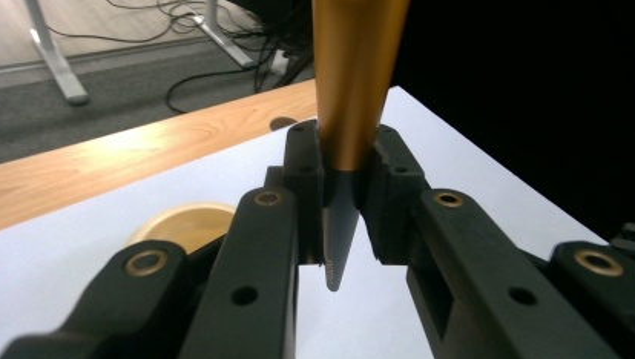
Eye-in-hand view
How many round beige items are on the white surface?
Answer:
There is one round beige item on the white surface.
how about pixel x=551, y=246, is it farther than 18 centimetres from the camera
(Y/N)
Answer:
Y.
is the stick @ x=356, y=72 more distant from the lens than the cup @ x=183, y=227
(Y/N)
Answer:
N.
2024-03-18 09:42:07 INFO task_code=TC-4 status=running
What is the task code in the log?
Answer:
TC-4
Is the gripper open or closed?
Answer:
The gripper is closed around an object.
closer to camera: pixel x=186, y=42 or pixel x=6, y=174?
Answer:
Pixel x=6, y=174.
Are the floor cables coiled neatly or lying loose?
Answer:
Lying loose
